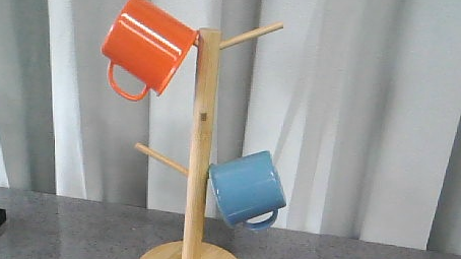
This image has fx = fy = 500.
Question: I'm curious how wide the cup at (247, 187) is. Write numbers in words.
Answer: Seven centimetres.

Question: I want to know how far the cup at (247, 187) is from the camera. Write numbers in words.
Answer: Fifty-three centimetres.

